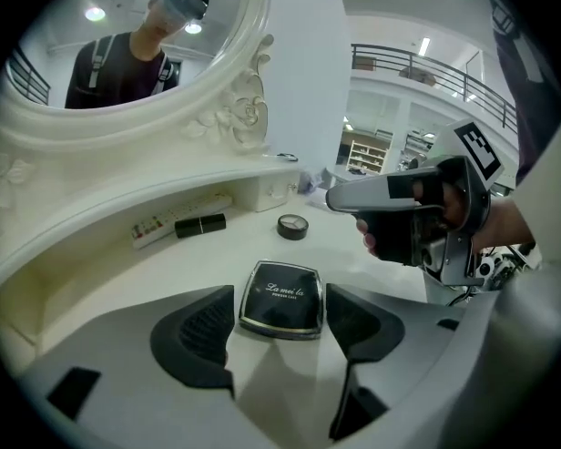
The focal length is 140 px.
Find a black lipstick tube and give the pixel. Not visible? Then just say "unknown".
<201, 226>
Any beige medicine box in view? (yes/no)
no
